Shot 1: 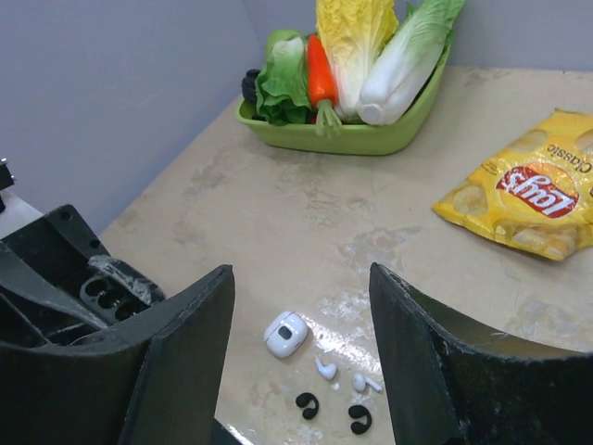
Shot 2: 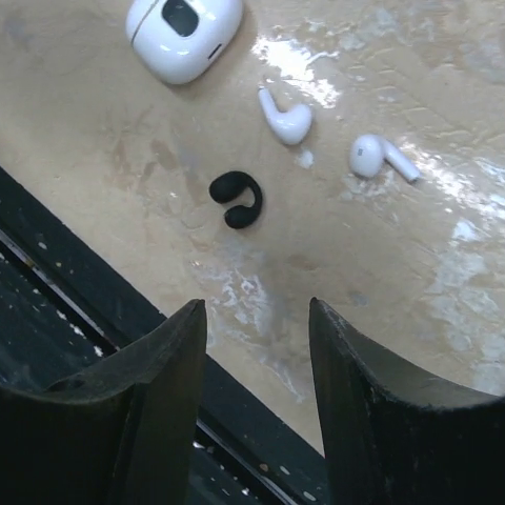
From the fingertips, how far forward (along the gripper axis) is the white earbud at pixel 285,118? 8 centimeters
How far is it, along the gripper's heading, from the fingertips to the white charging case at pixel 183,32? 11 centimeters
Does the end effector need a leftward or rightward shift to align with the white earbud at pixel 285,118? right
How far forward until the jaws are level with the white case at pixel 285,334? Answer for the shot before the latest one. 10 centimeters
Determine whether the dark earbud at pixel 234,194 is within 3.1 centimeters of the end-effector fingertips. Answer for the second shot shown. no
